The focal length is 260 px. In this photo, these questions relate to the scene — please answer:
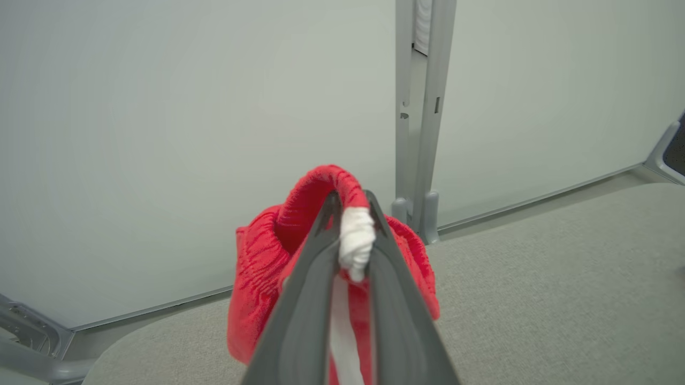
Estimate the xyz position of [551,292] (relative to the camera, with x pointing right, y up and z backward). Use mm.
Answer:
(280, -145, -337)

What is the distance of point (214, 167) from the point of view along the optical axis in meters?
0.49

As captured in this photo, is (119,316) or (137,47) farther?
(119,316)

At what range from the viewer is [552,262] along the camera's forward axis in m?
0.38

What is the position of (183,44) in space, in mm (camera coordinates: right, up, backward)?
(-229, 203, -369)

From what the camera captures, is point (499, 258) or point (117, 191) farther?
point (117, 191)

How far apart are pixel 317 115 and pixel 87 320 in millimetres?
824

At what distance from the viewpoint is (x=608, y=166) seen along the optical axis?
30.53 inches

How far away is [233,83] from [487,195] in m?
0.68

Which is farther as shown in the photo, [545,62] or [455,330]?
[545,62]

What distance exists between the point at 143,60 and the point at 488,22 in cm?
55.8

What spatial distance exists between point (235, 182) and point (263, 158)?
79 mm

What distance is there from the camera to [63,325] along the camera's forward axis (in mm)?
646

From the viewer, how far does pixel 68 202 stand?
46.5 centimetres

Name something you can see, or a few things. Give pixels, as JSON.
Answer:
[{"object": "red garment", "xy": [257, 278]}]

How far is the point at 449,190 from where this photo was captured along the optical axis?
0.67 metres

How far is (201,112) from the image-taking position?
16.94 inches

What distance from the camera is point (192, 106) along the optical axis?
422 mm
